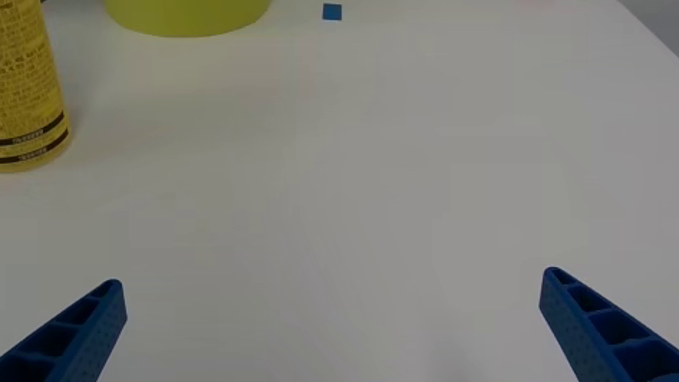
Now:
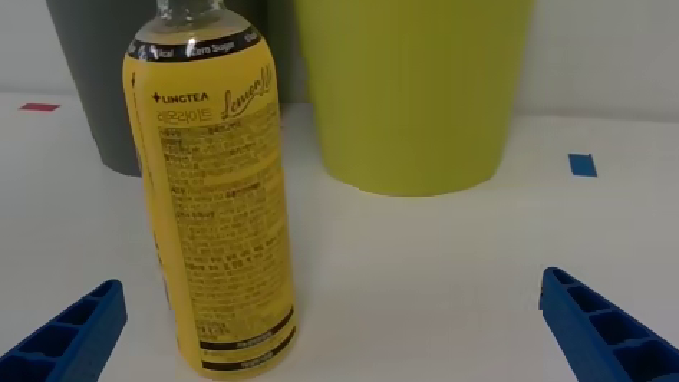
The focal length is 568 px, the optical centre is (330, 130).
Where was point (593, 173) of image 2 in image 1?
[339, 17]
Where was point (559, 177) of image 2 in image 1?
[313, 21]
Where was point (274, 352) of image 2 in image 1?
[49, 148]
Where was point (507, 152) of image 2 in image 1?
[273, 2]
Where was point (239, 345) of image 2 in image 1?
[14, 140]
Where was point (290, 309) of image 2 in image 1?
[60, 113]
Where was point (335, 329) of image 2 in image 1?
[104, 133]
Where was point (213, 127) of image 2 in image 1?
out of view
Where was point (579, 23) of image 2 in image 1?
out of view
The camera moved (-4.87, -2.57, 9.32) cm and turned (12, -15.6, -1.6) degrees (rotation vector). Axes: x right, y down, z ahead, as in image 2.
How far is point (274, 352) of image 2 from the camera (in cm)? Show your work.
In image 1: (49, 148)
Lens distortion: small
Corrected for the turn = (49, 148) rotated by (-12, 15.6, 1.6) degrees = (216, 258)
Disparity in y = 258 - 352 = -94 px
Pixels from centre = 258 - 130 = 128 px
Depth = (focal length × move down - pixels from centre × move ahead) / disparity = (568 × (-2.57) - 128 × 9.32) / (-94) = (-1459.76 - 1192.96) / (-94) = -2652.72 / (-94) = 28.2 cm
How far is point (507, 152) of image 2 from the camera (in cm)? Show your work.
In image 1: (273, 2)
Lens distortion: small
Corrected for the turn = (273, 2) rotated by (-12, 15.6, 1.6) degrees = (431, 124)
Disparity in x = 431 - 507 = -76 px
Pixels from centre = 431 - 330 = 101 px
Depth = (focal length × move right - pixels from centre × move ahead) / disparity = (568 × (-4.87) - 101 × 9.32) / (-76) = (-2766.16 - 941.32) / (-76) = -3707.48 / (-76) = 48.8 cm
